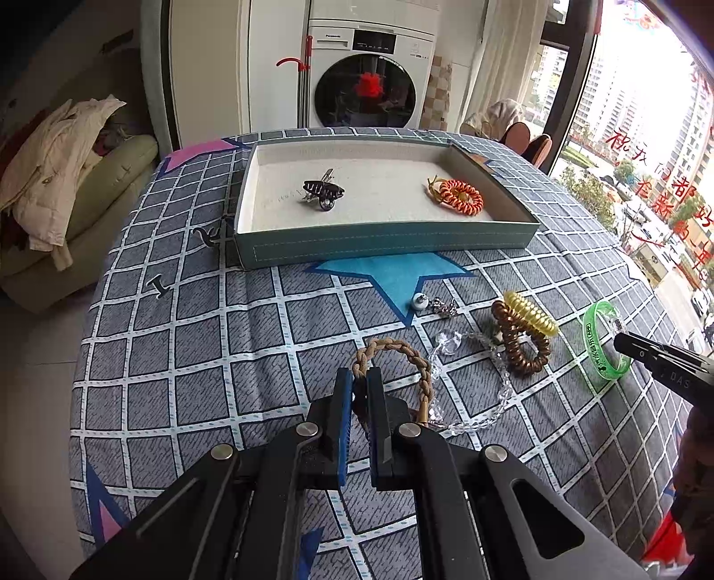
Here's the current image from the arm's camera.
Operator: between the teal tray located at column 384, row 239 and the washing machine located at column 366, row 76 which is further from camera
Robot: The washing machine
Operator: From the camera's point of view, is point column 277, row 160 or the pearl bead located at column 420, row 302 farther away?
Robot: Point column 277, row 160
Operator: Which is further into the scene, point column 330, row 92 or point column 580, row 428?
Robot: Point column 330, row 92
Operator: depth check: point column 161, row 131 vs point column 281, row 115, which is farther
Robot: Point column 281, row 115
